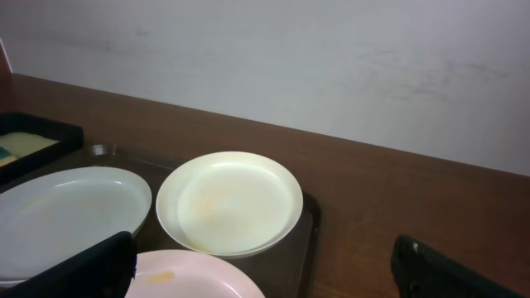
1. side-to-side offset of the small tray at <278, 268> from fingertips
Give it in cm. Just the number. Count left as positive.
-1.7
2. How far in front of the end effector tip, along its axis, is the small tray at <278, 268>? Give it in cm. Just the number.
14.0
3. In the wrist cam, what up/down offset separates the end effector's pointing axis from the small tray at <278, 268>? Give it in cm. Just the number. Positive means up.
-17.0
